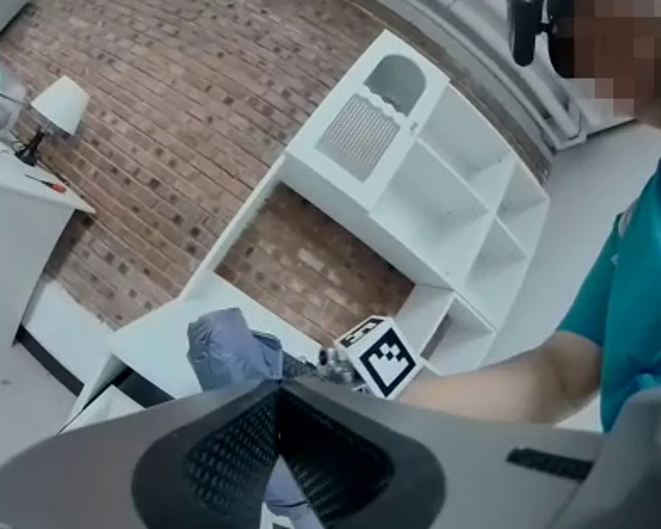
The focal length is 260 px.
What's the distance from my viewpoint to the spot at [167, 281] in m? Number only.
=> 0.868
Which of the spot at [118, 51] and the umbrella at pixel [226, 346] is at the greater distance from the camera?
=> spot at [118, 51]
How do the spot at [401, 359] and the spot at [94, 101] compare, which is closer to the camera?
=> spot at [401, 359]
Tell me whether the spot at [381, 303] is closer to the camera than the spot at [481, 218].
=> No
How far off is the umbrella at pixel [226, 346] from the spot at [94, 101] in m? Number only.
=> 1.340
